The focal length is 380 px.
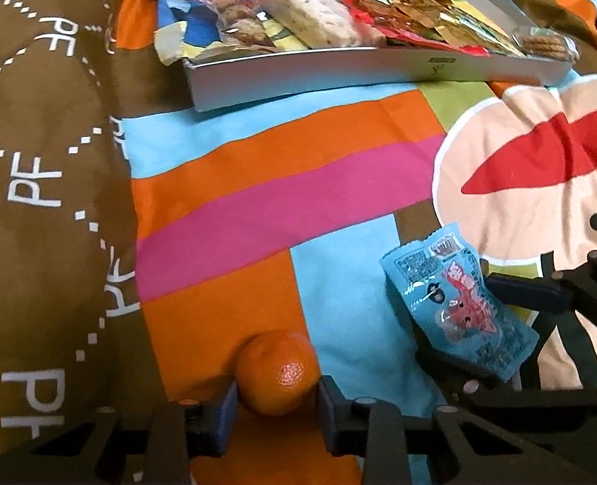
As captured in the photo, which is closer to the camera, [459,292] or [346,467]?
[346,467]

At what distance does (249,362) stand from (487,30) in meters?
0.330

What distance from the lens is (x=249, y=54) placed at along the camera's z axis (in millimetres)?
186

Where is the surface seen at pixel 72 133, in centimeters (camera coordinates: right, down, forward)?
(-11.1, -5.9, 16.0)

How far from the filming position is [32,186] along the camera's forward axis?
13.7cm

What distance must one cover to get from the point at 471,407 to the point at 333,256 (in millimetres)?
95

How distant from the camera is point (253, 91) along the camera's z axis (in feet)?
0.695

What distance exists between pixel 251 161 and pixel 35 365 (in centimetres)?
14.9

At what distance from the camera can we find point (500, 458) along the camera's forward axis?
0.203ft

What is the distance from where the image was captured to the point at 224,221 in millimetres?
185

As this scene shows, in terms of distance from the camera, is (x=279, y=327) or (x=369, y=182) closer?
(x=279, y=327)

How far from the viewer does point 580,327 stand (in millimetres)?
192

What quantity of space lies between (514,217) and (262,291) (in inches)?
6.74

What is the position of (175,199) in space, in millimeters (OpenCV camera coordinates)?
(-65, -24, 195)

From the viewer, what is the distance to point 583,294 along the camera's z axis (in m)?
0.143

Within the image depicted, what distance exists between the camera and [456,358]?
16.2cm

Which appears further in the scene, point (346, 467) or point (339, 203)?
point (339, 203)

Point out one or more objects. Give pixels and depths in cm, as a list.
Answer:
- bedspread (274, 206): 19.0 cm
- mandarin (278, 372): 13.7 cm
